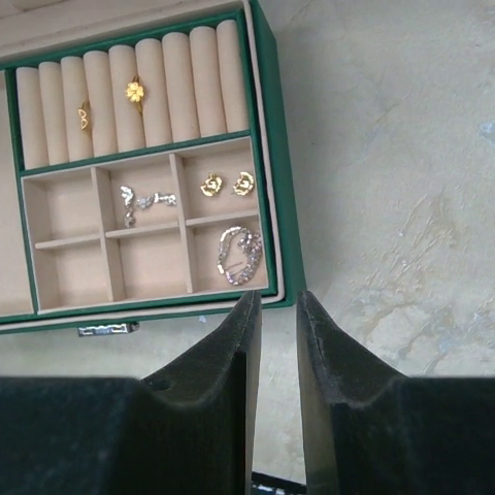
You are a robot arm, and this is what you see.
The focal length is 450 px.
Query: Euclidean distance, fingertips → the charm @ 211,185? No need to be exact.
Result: 130 mm
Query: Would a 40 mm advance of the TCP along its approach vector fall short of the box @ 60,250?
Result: Yes
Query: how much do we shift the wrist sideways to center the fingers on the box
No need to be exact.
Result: Left: 137 mm
